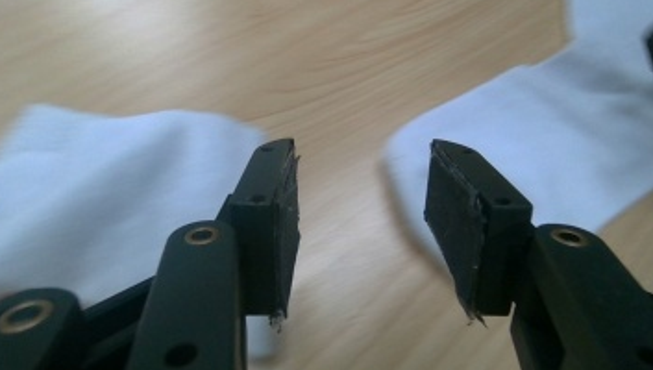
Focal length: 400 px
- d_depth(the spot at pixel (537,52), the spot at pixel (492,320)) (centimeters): 6.7
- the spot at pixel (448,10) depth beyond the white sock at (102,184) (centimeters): 8.9
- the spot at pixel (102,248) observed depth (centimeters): 13.8
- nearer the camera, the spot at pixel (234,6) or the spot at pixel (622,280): spot at pixel (622,280)
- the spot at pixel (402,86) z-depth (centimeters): 20.0
